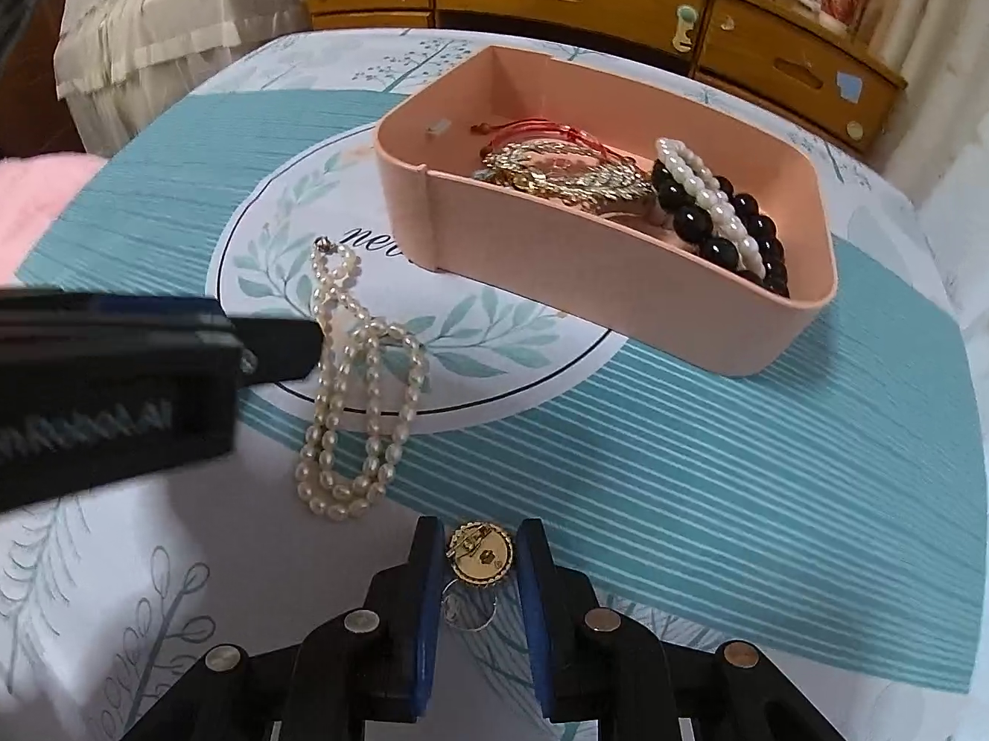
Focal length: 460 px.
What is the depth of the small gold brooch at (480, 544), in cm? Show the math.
Actual span ≈ 1.8 cm
Edges: (480, 521), (480, 586)
Apparent span = 586 - 521 = 65 px
Depth = focal length × actual span / apparent span = 460 × 1.8 / 65 = 12.7 cm
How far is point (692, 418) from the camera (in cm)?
14.7
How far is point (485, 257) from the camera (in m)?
0.16
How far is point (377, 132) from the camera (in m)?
0.14
